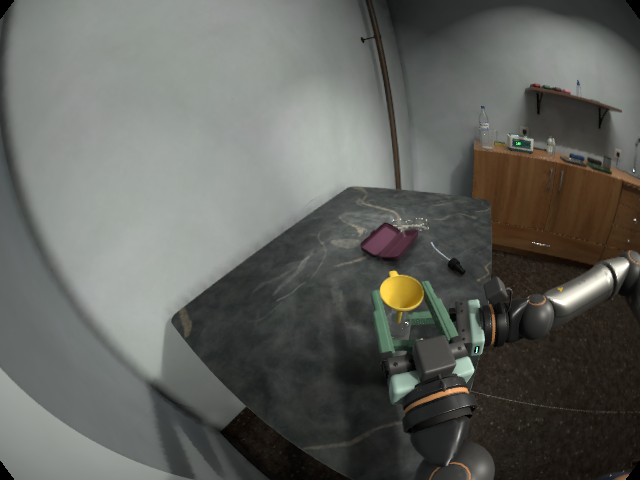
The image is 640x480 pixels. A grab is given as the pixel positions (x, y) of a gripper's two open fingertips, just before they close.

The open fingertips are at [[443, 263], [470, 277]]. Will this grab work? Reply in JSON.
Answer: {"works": true}

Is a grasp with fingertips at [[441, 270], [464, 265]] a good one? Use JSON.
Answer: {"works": true}

